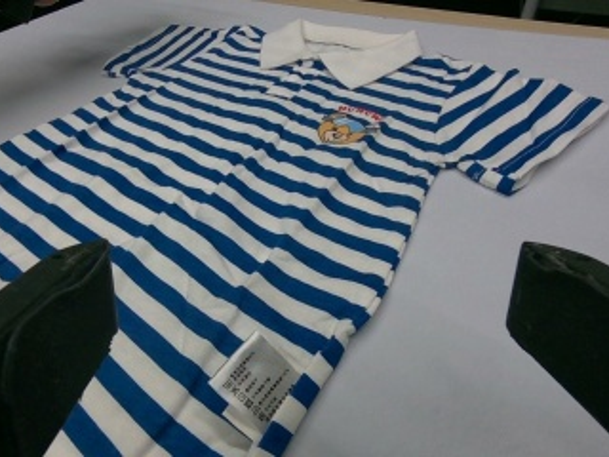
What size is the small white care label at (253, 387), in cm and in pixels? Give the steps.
True size: about 2.7 cm
Edges: (227, 416), (281, 357)
Apparent size = sqrt((281 - 227)^2 + (416 - 357)^2) = 80 px
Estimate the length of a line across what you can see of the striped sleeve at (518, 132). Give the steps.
True size: about 7.8 cm
Edges: (445, 101), (561, 150)
Apparent size = sqrt((561 - 445)^2 + (150 - 101)^2) = 126 px
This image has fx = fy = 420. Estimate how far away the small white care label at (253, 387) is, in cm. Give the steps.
Depth = focal length * true size / apparent size = 420 * 2.7 / 80 = 14.2 cm
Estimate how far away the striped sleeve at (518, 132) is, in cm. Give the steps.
Depth = focal length * true size / apparent size = 420 * 7.8 / 126 = 26.0 cm
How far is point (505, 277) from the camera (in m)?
0.178
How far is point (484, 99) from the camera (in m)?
0.275
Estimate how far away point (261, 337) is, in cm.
14.9
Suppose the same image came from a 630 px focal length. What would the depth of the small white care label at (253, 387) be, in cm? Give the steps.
Depth = focal length * true size / apparent size = 630 * 2.7 / 80 = 21.3 cm
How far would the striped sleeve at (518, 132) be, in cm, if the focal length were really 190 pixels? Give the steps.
Depth = focal length * true size / apparent size = 190 * 7.8 / 126 = 11.8 cm
